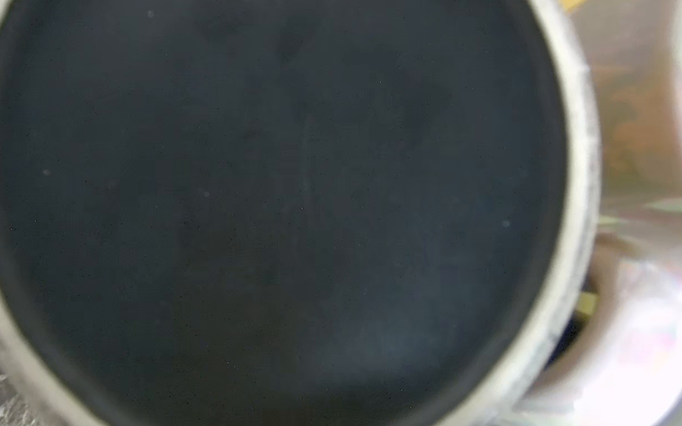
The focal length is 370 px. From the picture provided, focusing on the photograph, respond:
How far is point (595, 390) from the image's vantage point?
0.083 meters

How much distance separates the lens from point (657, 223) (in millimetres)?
80

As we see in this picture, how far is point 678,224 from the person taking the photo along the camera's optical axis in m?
0.077

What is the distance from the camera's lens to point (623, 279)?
0.278ft

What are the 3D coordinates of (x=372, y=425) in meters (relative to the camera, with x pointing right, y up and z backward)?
(0.004, -0.028, -0.058)

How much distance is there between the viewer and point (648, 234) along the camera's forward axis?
0.269 feet

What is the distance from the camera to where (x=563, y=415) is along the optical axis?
8.5 centimetres

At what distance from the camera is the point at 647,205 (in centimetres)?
7.9

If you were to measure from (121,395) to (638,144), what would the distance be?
9.4 cm

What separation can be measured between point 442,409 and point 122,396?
0.151 ft

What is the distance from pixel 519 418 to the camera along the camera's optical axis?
3.62 inches

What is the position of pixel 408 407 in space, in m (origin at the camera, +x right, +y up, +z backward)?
(0.009, -0.026, -0.059)

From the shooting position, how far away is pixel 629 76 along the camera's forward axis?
7.6cm

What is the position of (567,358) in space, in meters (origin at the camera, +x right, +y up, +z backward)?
(0.044, -0.026, -0.087)
